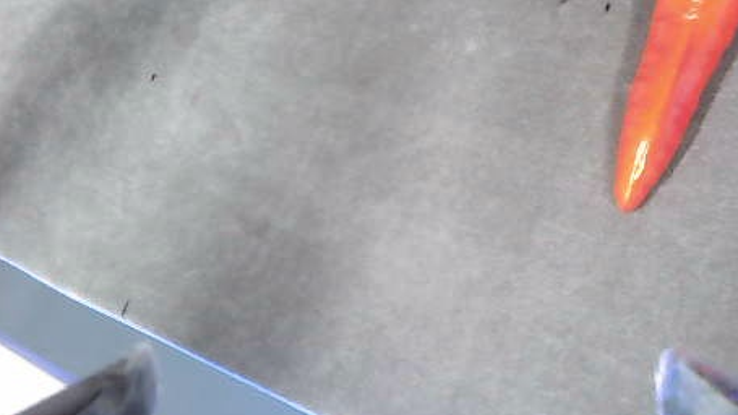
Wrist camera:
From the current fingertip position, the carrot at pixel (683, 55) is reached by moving 122 mm right, 26 mm up and 221 mm forward.
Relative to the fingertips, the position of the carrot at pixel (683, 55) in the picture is higher.
